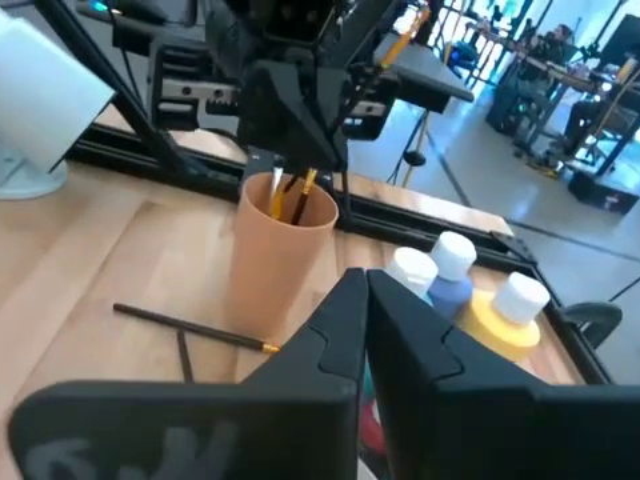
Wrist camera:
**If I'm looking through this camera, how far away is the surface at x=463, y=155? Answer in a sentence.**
The camera is separated from the surface at x=463, y=155 by 3.988 meters.

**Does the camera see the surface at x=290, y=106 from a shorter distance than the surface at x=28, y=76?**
Yep.

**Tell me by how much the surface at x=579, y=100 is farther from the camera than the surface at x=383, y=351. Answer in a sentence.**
From the viewpoint, the surface at x=579, y=100 is farther than the surface at x=383, y=351 by approximately 4.021 meters.

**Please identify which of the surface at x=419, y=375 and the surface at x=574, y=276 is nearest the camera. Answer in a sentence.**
Between the surface at x=574, y=276 and the surface at x=419, y=375, the nearer to the camera turns out to be the surface at x=419, y=375.

